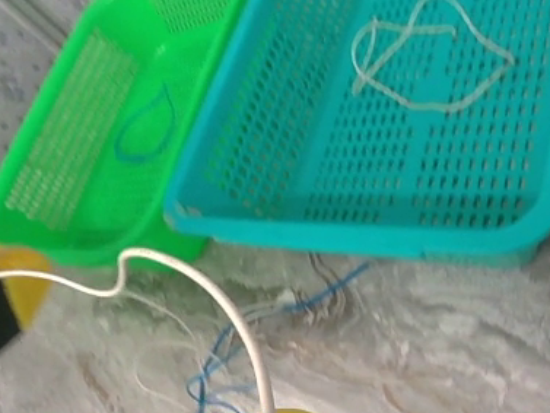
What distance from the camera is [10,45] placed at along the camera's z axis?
0.885m

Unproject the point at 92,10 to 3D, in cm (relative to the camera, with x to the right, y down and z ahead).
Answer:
(-21.5, -23.0, 67.3)

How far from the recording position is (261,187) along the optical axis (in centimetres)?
45.8

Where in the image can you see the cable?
[222, 299]

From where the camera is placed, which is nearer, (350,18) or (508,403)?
(508,403)

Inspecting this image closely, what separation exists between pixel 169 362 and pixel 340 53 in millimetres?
317

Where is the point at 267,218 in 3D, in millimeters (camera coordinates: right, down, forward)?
(-6, 10, 461)

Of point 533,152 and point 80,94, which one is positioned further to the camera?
point 80,94

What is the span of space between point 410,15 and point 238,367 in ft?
1.114

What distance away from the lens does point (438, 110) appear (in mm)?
447

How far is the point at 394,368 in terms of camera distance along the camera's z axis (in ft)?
1.200

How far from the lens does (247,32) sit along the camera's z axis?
0.461 meters

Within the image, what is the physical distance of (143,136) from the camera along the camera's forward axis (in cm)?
65.1

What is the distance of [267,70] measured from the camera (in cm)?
47.3

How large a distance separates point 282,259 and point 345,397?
0.421 feet

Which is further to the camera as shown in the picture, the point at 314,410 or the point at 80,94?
the point at 80,94

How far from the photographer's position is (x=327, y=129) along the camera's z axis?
50.2 centimetres

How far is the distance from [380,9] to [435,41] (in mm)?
82
